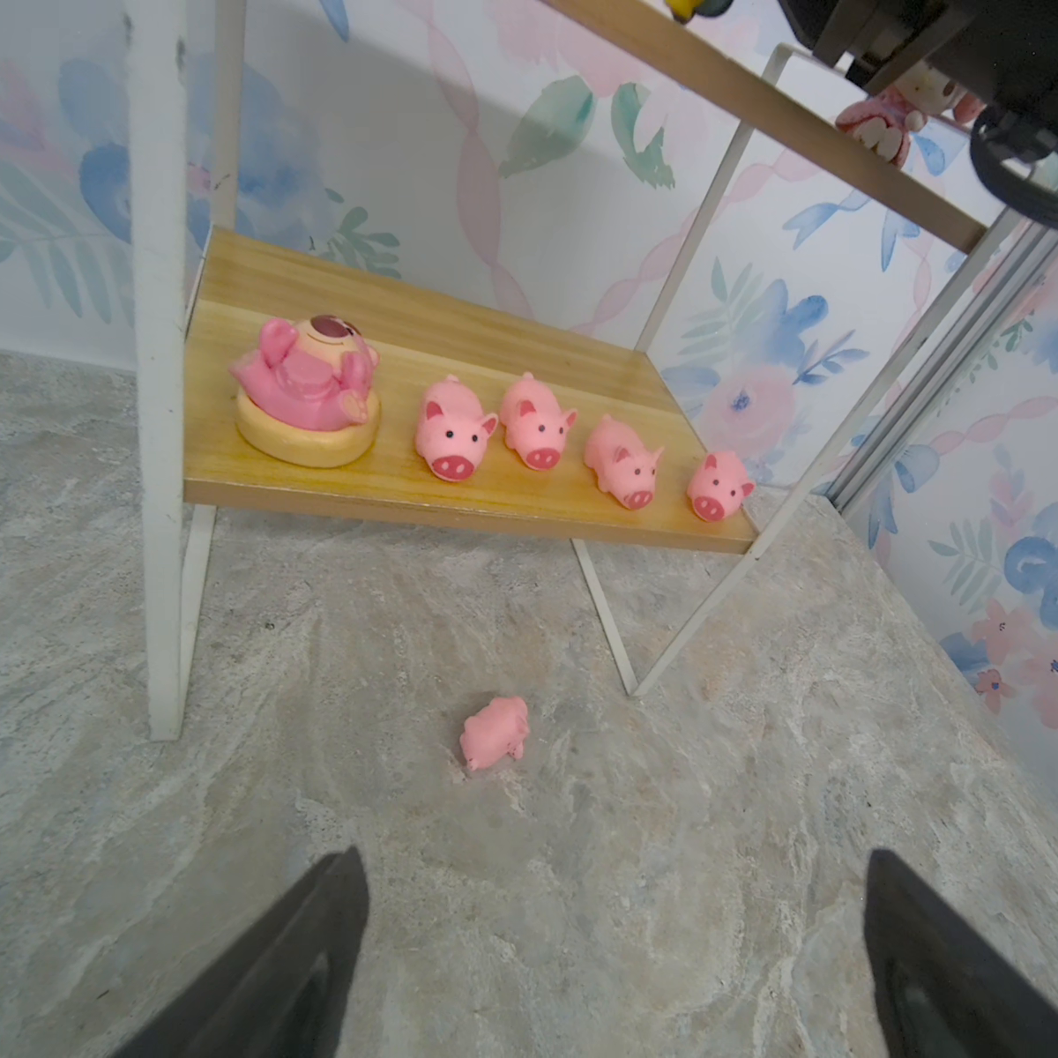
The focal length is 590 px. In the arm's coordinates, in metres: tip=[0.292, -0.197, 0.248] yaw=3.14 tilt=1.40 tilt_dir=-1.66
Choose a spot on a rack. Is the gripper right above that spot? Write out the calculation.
Rack: at (162, 365)
Where the gripper would land: below the picture
Error right in the picture ≈ -0.132 m
Error up in the picture ≈ 0.125 m
Picture right, in the arm's axes = (cos(yaw), sin(yaw)) = (cos(3.14), sin(3.14)) = (-1.000, 0.002)
Picture up, in the arm's axes = (-sin(yaw), cos(yaw)) = (-0.002, -1.000)
Move = error right × picture right + error up × picture up = -0.132 × (-1.000, 0.002) + 0.125 × (-0.002, -1.000) = (0.132, -0.125) m
New position = tip + move = (0.292, -0.197) + (0.132, -0.125) = (0.424, -0.322) m
Distance to move = √(0.132² + (-0.125)²) = 0.182 m
Lined up (within 0.02 m)? 0.182 ≥ 0.02, so no
